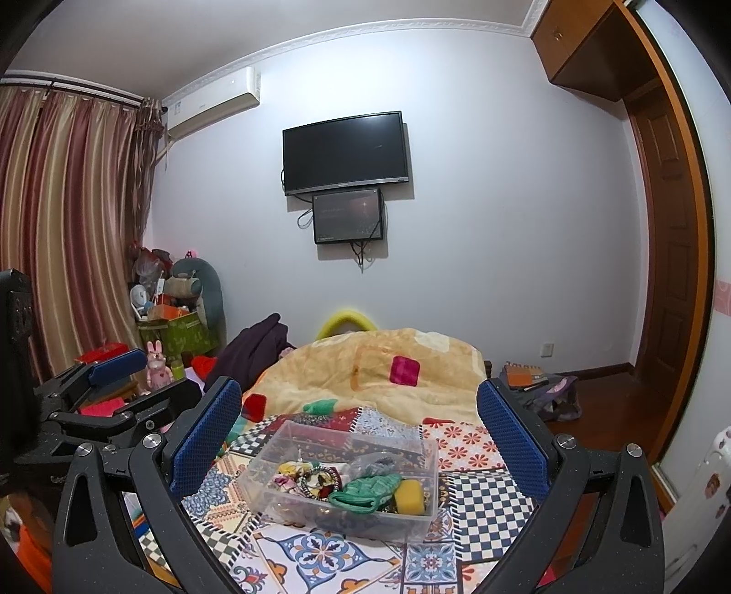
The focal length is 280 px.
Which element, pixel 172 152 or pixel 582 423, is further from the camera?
pixel 172 152

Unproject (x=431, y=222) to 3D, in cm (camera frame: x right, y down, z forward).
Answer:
(41.7, -44.9, 150.1)

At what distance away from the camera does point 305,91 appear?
1.458 meters

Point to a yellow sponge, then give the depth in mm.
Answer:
[410, 496], 294 mm

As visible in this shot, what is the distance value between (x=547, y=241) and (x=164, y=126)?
306.6 cm

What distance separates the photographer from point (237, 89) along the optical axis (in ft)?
4.599

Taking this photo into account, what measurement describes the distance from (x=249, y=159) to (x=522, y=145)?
68.88 inches

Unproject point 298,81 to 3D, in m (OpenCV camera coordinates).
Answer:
(-0.395, -1.499, 1.449)

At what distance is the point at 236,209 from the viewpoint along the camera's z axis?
67.52 inches

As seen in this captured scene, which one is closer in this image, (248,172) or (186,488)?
(186,488)

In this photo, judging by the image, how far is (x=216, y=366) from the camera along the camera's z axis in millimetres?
961

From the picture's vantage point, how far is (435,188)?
1.456 m

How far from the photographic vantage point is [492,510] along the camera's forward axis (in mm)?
299

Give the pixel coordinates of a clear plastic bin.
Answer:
[430, 480]

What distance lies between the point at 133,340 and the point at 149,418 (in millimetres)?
1987

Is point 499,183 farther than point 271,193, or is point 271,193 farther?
point 271,193

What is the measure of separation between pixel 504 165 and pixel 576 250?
2.267ft

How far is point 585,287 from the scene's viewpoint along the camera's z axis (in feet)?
4.480

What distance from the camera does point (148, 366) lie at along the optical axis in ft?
3.265
